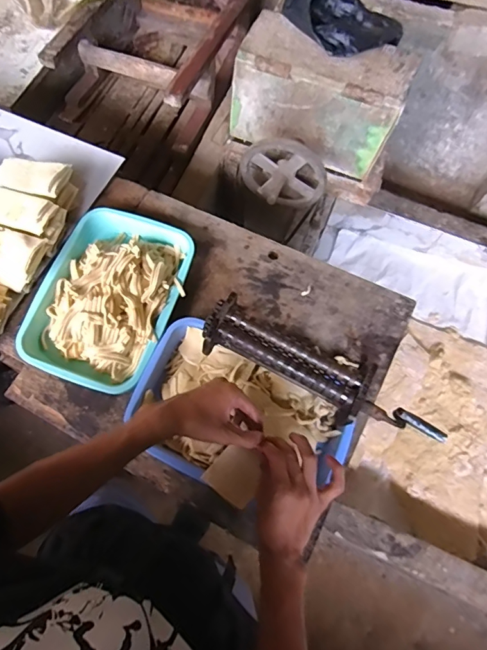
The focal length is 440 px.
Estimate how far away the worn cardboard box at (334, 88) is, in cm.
97.5
